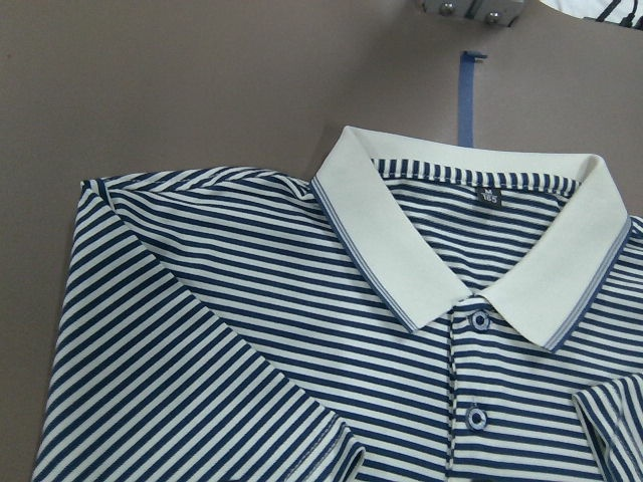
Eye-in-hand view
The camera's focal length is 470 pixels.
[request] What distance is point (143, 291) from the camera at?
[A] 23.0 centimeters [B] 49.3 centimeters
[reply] A
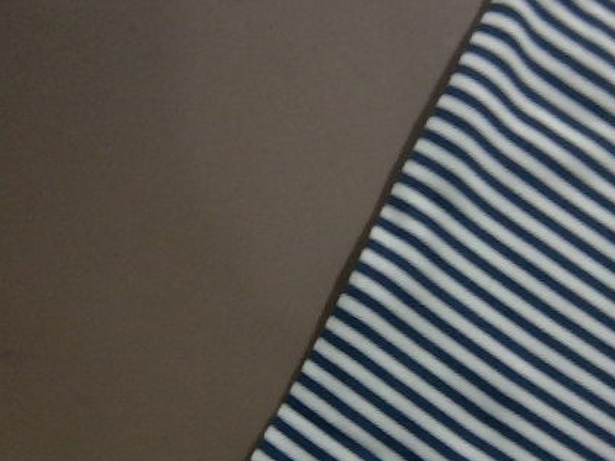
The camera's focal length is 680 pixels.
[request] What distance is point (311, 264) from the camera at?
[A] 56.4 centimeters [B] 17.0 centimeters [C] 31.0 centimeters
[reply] B
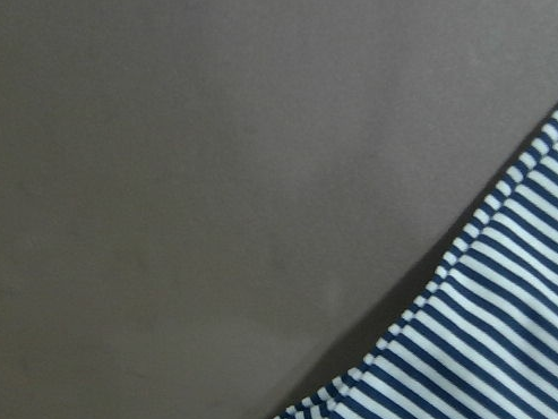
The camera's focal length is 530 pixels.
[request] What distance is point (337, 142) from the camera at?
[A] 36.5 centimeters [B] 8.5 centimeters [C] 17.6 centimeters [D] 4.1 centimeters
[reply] C
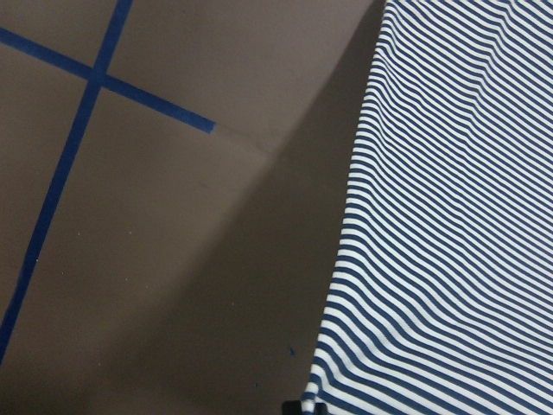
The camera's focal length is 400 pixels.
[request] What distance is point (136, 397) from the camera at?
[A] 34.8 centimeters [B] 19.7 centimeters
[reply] A
